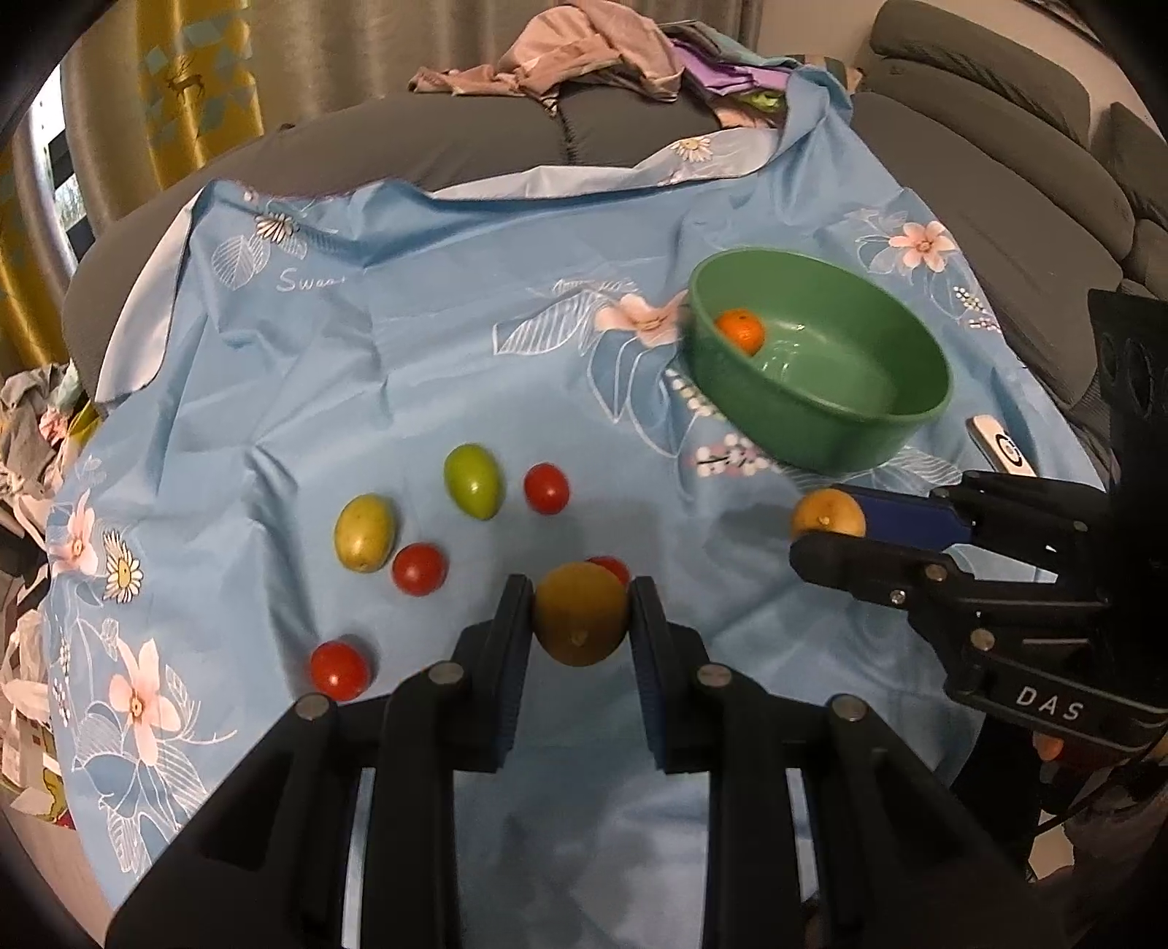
From the camera's point of view, which is nearer: the blue flowered cloth or the yellow-green fruit seen at <364, 531>?
Answer: Should be the yellow-green fruit.
How wide is the green fruit seen at <473, 481>, so I know how far to open the claw?
Answer: Looks like 0.033m.
Give me the depth of the green fruit seen at <473, 481>.
Answer: 0.241m or so.
From where the camera stands, is the brownish-yellow round fruit seen at <579, 613> or the grey sofa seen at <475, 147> closer?
Answer: The brownish-yellow round fruit is in front.
